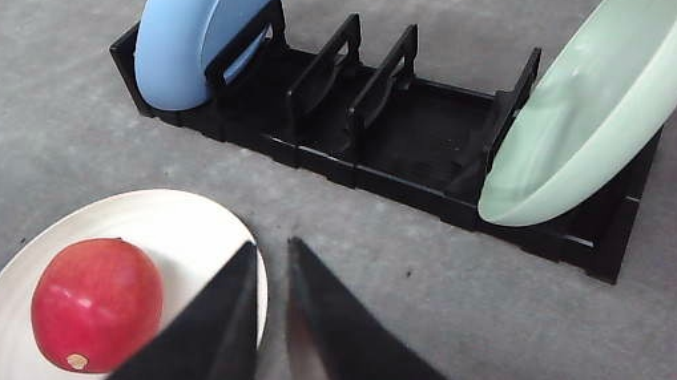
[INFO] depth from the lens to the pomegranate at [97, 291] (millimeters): 348
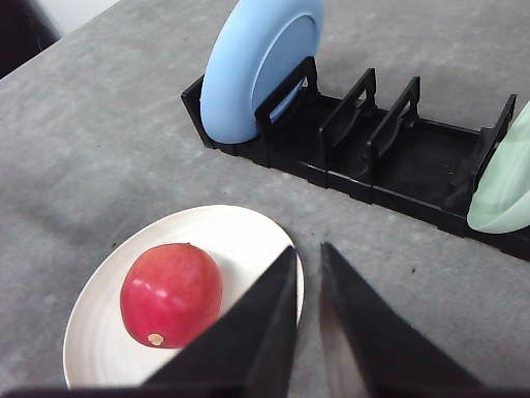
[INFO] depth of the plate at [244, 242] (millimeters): 442
